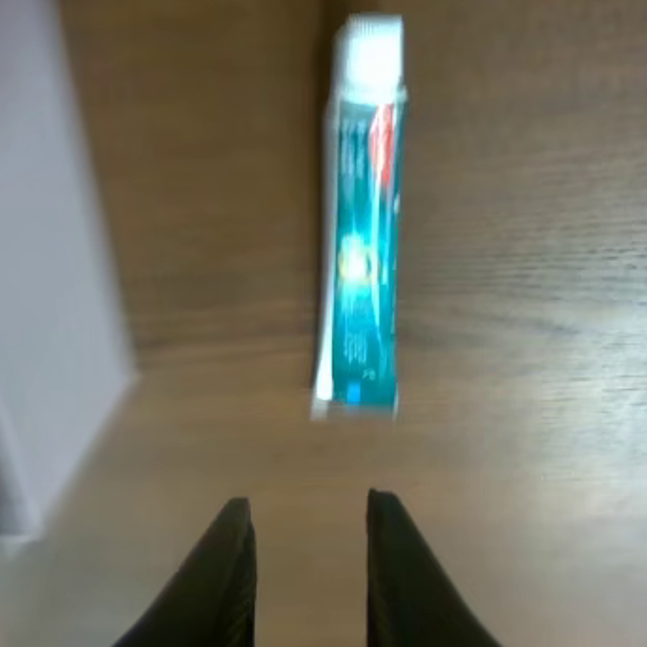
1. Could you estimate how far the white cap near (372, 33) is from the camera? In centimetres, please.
Roughly 19.3 centimetres.
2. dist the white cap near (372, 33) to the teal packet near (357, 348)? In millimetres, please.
Estimated: 115 millimetres.
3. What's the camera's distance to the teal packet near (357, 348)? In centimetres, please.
It's 24.4 centimetres away.
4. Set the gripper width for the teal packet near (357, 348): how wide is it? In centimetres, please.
Maybe 2.6 centimetres.
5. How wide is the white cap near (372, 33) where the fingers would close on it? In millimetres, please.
Just about 20 millimetres.
